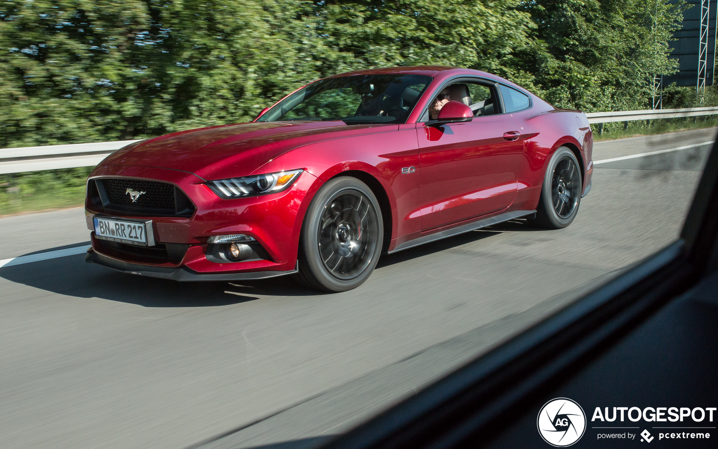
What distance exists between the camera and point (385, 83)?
489 centimetres

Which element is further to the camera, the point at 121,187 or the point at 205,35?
the point at 205,35

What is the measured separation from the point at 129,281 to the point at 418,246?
2.30 metres

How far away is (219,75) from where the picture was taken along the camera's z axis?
390 inches

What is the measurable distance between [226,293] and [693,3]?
290cm

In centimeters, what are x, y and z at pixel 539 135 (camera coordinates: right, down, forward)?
(158, -78, 551)

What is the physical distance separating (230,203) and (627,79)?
21.0 meters

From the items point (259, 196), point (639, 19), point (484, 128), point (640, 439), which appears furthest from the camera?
point (639, 19)

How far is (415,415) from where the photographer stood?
53.2 inches

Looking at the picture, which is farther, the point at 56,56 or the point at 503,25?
the point at 503,25

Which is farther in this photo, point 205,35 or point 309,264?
point 205,35

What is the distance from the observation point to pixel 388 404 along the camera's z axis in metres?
1.54

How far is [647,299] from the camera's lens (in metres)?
2.09

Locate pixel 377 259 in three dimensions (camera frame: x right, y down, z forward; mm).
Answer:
(127, 237, 4238)

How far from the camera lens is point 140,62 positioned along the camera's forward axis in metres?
9.19

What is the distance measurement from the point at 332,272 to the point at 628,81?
19951 mm

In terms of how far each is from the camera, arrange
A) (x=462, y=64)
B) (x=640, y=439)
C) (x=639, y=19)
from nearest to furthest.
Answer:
(x=640, y=439) → (x=639, y=19) → (x=462, y=64)

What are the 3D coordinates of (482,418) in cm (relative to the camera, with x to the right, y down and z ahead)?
(27, 43, 140)

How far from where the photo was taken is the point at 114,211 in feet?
12.7

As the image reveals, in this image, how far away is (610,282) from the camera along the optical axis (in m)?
2.26

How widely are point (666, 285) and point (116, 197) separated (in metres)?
3.15

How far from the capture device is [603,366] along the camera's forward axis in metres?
1.78

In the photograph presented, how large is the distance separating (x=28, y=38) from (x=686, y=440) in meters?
8.79
